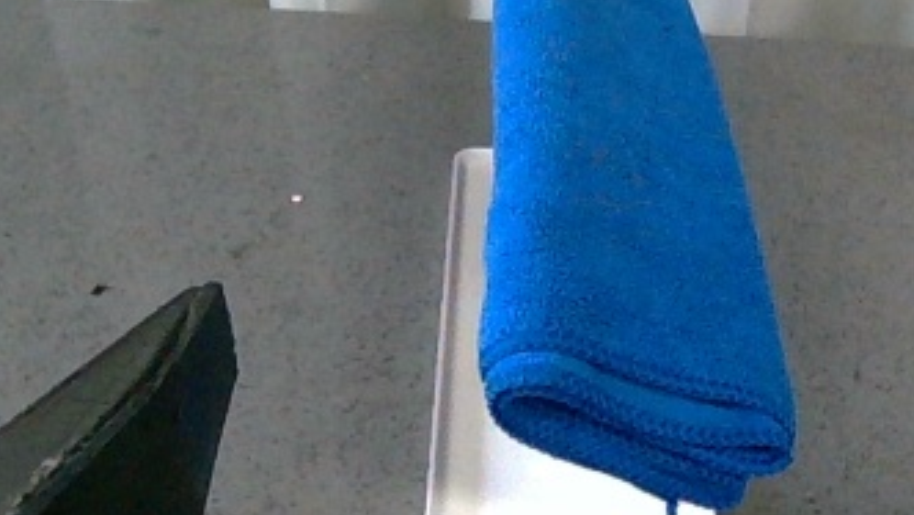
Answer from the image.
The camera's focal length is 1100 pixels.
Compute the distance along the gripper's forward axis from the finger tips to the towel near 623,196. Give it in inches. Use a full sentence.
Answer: Ignoring sideways offset, the towel near 623,196 is ahead of the fingertips along the gripper's axis by 8.8 inches.
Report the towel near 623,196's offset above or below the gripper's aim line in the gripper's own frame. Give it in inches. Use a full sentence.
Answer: For the arm to point straight at the towel near 623,196, its up/down shift in the gripper's own frame is 5.5 inches down.
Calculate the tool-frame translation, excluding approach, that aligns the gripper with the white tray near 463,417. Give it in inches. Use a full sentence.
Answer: To line the gripper up with the white tray near 463,417 in its own frame, it should move 2.0 inches left and 10.4 inches down.
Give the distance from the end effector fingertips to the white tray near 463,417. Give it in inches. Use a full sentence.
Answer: The distance separating the white tray near 463,417 from the fingertips is 14.4 inches.
